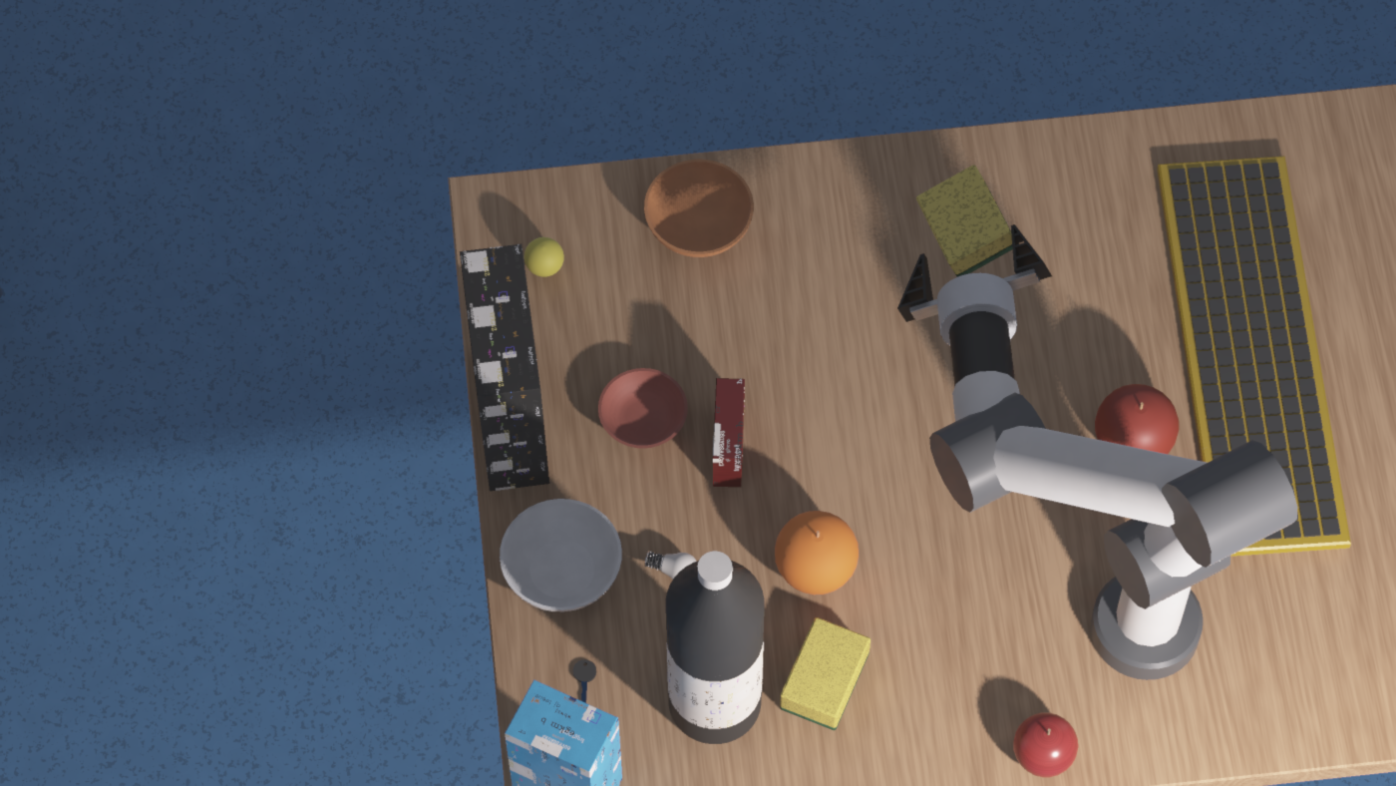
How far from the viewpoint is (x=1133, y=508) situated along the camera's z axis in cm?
307.4

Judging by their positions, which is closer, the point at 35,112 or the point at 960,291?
the point at 960,291

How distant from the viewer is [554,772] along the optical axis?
3.223 meters

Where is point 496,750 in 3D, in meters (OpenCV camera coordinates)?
(-0.243, 0.431, 4.296)

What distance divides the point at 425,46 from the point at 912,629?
161.0 centimetres

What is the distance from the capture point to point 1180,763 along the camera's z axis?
334.5 cm

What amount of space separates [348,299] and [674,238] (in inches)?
42.11

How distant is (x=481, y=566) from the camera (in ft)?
14.456

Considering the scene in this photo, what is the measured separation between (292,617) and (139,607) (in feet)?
0.623

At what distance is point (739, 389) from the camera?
11.326 ft

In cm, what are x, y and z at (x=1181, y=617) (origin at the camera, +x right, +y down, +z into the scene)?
(45.3, 21.1, 334.1)

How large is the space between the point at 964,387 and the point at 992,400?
0.110 feet

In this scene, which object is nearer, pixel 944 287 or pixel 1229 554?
pixel 1229 554

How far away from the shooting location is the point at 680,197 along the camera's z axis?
3617mm

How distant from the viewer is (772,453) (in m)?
3.492

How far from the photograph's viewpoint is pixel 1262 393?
3501 millimetres

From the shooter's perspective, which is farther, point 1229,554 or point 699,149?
point 699,149
